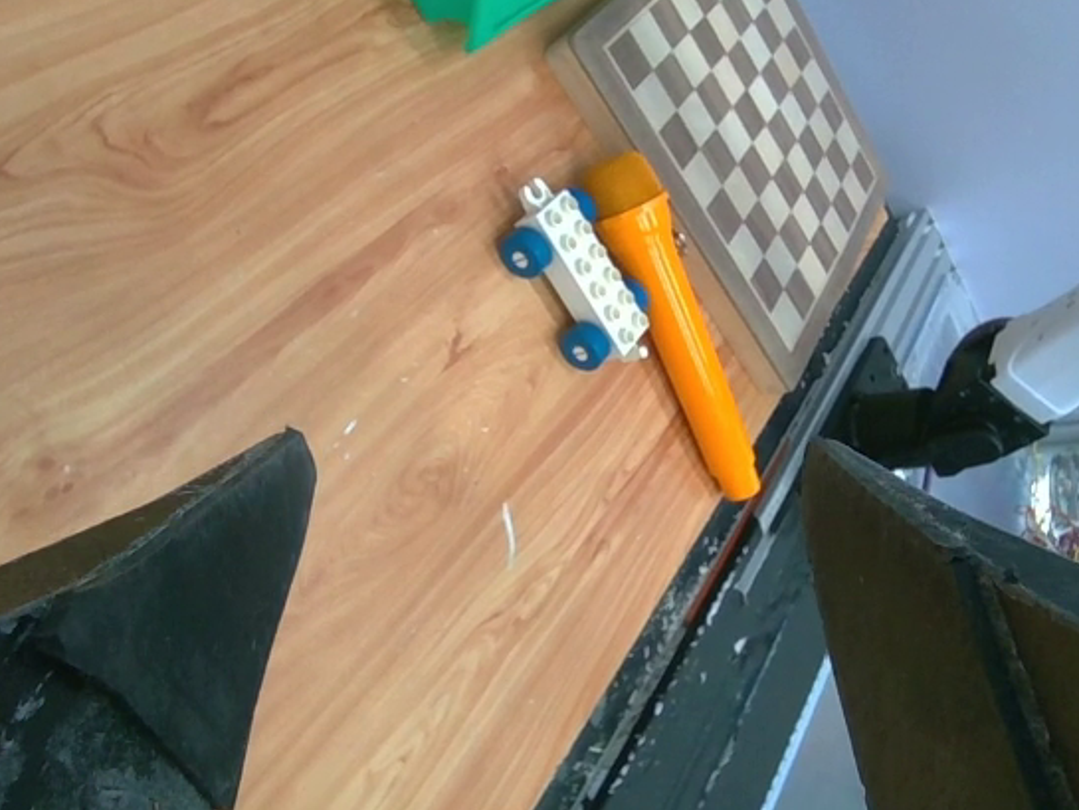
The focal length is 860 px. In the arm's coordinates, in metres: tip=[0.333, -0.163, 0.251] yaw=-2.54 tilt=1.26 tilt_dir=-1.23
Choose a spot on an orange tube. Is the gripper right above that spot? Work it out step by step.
Orange tube: pixel (634, 216)
Going straight down, the gripper lands at: (147, 527)
Gap right in the image: about 0.231 m
Gap up in the image: about 0.190 m
Image right, in the arm's axes = (cos(yaw), sin(yaw)) = (cos(-2.54), sin(-2.54)) = (-0.824, -0.566)
Image up, in the arm's axes = (-sin(yaw), cos(yaw)) = (0.566, -0.824)
Move = gap right * image right + gap up * image up = 0.231 * (-0.824, -0.566) + 0.190 * (0.566, -0.824) = (-0.083, -0.287) m
New position = tip + move = (0.333, -0.163) + (-0.083, -0.287) = (0.250, -0.450) m
Distance to move = sqrt((-0.083)^2 + (-0.287)^2) = 0.299 m
Lined up (within 0.02 m)? 0.299 >= 0.02, so no
